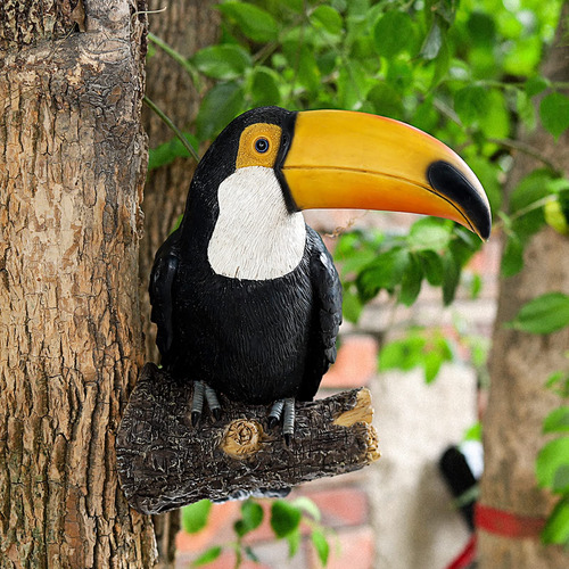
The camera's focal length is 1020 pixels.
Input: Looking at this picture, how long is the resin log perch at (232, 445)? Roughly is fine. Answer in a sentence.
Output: It measures roughly 7 inches.
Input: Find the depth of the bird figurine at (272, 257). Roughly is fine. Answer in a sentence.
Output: It's 29 inches away.
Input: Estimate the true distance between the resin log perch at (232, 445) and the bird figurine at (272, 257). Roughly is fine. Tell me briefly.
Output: Around 5 inches.
